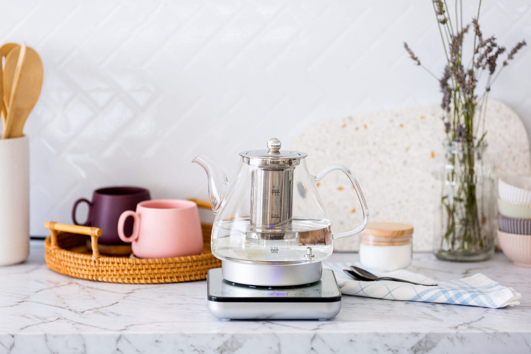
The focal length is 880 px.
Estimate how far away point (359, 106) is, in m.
1.546
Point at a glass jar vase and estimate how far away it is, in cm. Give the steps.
Location: (465, 205)
Opposite edges: (463, 261), (468, 142)
Size in pixels = sqrt((468 - 463)^2 + (261 - 142)^2) = 119 px
Actual size ≈ 20.2 cm
Depth = focal length * actual size / size in pixels = 880 * 20.2 / 119 = 149.4 cm
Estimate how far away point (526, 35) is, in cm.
153.3
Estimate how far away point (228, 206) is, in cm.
123.4
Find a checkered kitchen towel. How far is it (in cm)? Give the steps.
Location: (425, 293)
Opposite edges: (323, 266), (519, 296)
Size in pixels = sqrt((519 - 323)^2 + (296 - 266)^2) = 198 px
Actual size ≈ 28.7 cm
Depth = focal length * actual size / size in pixels = 880 * 28.7 / 198 = 127.6 cm
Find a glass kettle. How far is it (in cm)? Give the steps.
Location: (272, 208)
Opposite edges: (210, 195), (364, 227)
Size in pixels = sqrt((364 - 210)^2 + (227 - 195)^2) = 157 px
Actual size ≈ 21.7 cm
Depth = focal length * actual size / size in pixels = 880 * 21.7 / 157 = 121.6 cm
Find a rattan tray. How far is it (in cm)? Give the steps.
Location: (120, 267)
Opposite edges: (45, 250), (219, 266)
Size in pixels = sqrt((219 - 45)^2 + (266 - 250)^2) = 175 px
Actual size ≈ 27.0 cm
Depth = focal length * actual size / size in pixels = 880 * 27.0 / 175 = 135.8 cm
